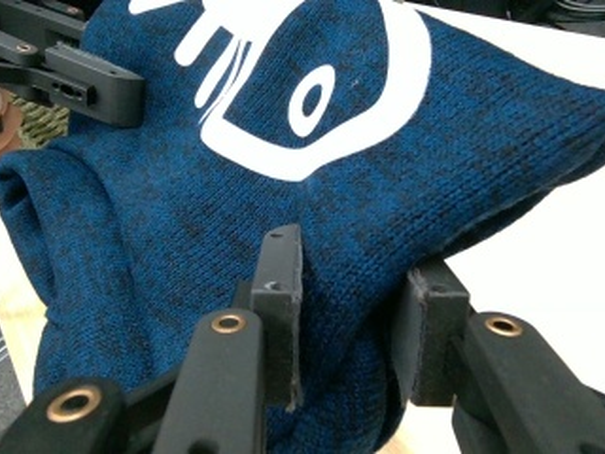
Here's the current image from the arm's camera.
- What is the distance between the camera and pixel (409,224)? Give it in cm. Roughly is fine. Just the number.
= 8
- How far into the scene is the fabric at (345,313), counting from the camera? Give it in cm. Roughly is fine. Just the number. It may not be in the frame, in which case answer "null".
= 8
